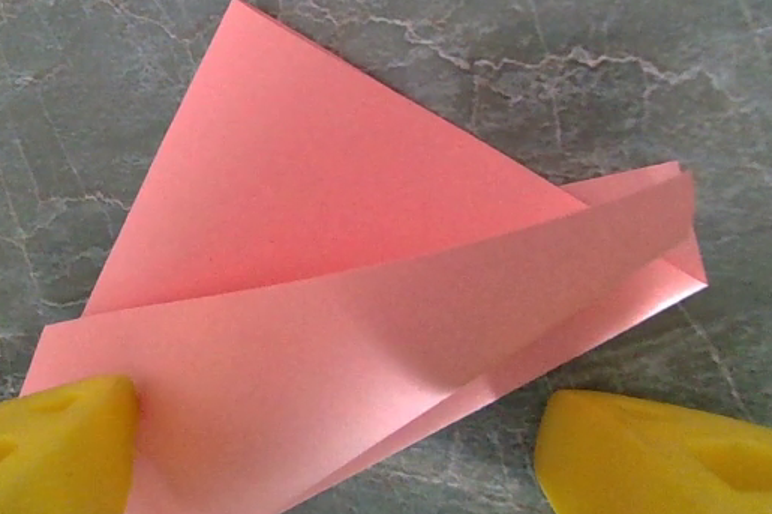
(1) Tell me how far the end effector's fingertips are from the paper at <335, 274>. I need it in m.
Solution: It measures 0.023 m.
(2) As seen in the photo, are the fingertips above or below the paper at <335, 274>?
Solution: The fingertips appear below the paper at <335, 274> in the photo.
